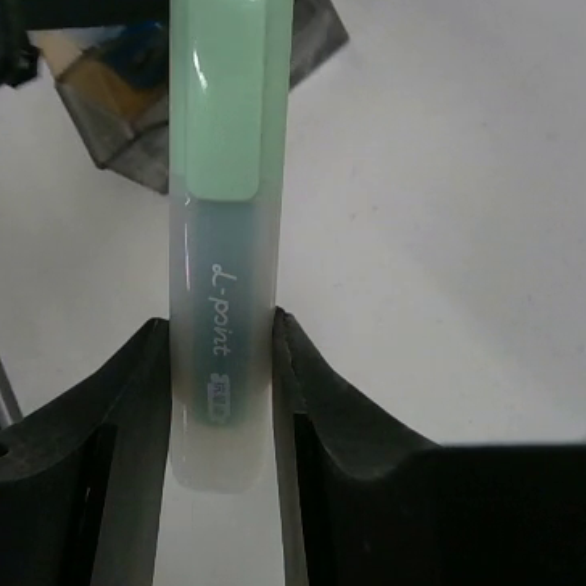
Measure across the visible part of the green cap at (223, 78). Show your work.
True size ≈ 2.3 cm
Edges: (171, 78), (289, 79)
Size in pixels = √((289 − 171)² + (79 − 78)²) = 118 px
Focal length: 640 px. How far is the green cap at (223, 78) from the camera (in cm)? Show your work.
Depth = focal length × true size ÷ size in pixels = 640 × 2.3 ÷ 118 = 12.5 cm
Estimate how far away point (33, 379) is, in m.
0.418
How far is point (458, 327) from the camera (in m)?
0.297
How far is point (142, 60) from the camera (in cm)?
41.9
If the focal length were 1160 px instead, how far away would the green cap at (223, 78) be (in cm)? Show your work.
Depth = focal length × true size ÷ size in pixels = 1160 × 2.3 ÷ 118 = 22.6 cm
